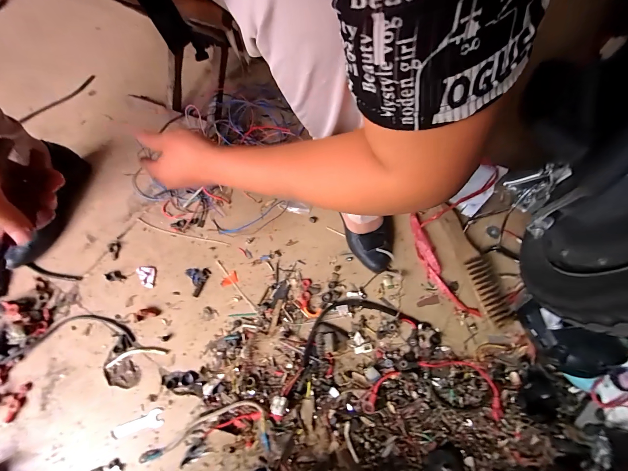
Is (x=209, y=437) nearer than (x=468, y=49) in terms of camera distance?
No

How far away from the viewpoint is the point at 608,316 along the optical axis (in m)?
0.292

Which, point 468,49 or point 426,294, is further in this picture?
point 426,294

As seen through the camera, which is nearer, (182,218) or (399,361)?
(399,361)

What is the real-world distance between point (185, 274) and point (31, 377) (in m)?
0.273

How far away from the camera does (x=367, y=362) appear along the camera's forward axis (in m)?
0.476

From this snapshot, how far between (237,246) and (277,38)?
0.400 metres

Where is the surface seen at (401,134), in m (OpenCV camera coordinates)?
(0.060, -0.069, 0.195)

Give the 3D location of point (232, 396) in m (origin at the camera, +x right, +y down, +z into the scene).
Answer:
(-0.129, 0.254, 0.447)

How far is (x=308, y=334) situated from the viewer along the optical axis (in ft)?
1.607

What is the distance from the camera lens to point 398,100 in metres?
0.160

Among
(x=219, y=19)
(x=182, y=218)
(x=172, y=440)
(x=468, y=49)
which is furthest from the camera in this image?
(x=182, y=218)

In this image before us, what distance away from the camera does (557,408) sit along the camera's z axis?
1.446 feet

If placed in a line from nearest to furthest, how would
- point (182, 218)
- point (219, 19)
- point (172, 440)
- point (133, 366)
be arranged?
1. point (219, 19)
2. point (172, 440)
3. point (133, 366)
4. point (182, 218)

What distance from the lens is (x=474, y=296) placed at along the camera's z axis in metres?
0.507

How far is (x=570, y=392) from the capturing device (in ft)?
1.505

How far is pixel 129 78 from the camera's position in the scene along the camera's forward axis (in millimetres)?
687

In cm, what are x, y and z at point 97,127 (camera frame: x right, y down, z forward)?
(-49.4, -24.6, 64.7)

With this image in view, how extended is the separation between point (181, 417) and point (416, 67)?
541 mm

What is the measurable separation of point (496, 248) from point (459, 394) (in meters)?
0.272

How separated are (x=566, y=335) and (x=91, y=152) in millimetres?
939

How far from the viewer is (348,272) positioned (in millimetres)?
530

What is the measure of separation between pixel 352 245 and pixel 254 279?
7.52 inches
